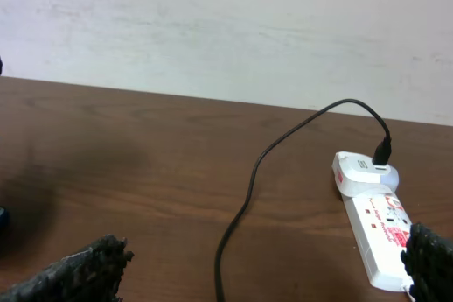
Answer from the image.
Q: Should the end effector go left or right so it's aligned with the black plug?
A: Right.
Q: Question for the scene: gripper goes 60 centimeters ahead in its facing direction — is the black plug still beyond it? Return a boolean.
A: False
